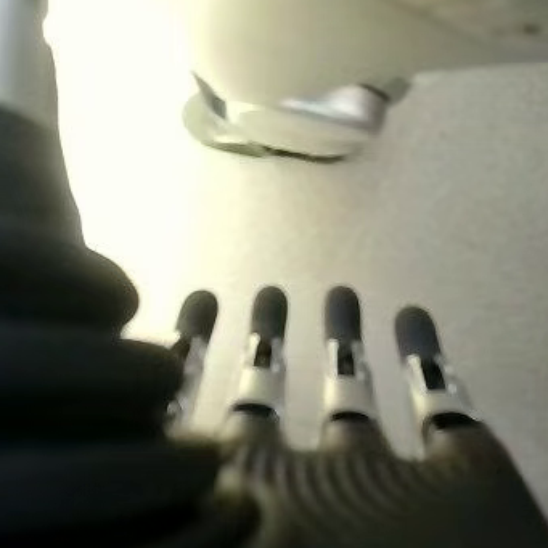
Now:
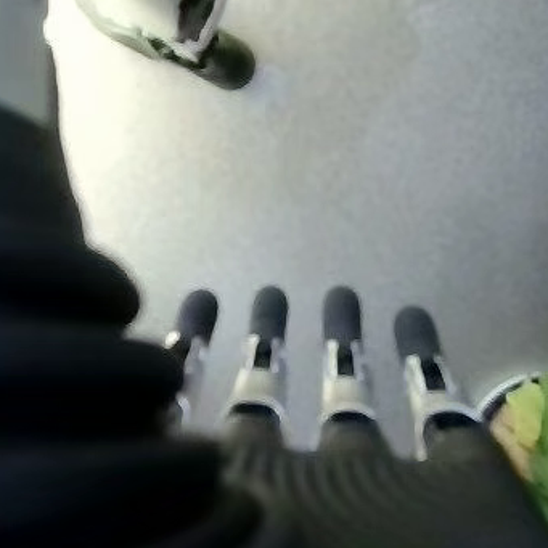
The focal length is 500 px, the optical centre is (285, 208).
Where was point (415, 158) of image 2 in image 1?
[520, 172]
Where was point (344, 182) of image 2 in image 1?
[459, 213]
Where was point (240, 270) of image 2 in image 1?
[383, 322]
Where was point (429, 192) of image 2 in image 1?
[543, 200]
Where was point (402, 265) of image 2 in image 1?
[537, 276]
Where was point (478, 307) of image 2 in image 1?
out of view
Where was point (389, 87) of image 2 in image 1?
[477, 116]
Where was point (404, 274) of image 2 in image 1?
[541, 284]
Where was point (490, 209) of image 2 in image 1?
out of view
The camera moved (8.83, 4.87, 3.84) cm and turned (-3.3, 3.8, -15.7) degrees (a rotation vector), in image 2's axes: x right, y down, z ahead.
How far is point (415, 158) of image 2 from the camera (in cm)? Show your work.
Same point in image 1: (520, 172)
Lens distortion: too large to triangulate
Depth ≈ 54.2 cm
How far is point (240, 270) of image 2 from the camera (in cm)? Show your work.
Same point in image 1: (383, 322)
Lens distortion: small
Corrected for the turn = (383, 322) rotated by (3.3, -3.8, 15.7) degrees = (319, 309)
Shift in x = 319 - 240 = 79 px
Pixels from centre = 319 - 285 = 34 px
Depth = (focal length · move right - pixels from centre · move ahead) / shift = (500 · 8.83 - 34 · 3.84) / 79 = (4415 - 130.56) / 79 = 4284.44 / 79 = 54.2 cm
